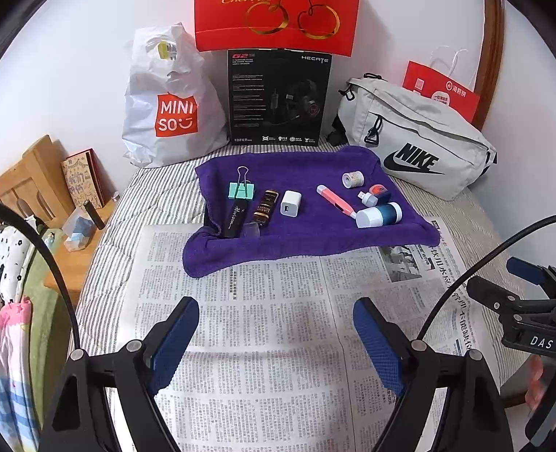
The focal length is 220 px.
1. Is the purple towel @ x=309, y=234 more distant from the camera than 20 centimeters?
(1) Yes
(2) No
1
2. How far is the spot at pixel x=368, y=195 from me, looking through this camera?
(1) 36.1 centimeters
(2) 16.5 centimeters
1
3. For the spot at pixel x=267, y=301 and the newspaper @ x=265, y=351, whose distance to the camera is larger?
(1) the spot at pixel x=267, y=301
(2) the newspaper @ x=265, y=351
1
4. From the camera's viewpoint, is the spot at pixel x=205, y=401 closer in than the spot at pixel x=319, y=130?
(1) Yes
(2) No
1
